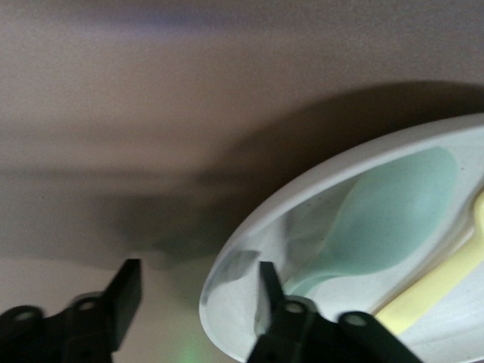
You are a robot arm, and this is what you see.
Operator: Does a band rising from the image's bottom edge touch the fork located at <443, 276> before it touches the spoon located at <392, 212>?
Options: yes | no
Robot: yes
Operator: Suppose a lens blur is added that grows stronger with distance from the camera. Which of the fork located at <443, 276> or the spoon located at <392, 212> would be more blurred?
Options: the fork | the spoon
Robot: the fork
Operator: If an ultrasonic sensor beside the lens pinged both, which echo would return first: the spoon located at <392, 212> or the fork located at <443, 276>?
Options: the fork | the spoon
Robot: the spoon
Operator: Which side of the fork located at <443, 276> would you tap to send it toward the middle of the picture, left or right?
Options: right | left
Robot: right
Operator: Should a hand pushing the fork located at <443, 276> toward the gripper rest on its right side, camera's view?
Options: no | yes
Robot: yes
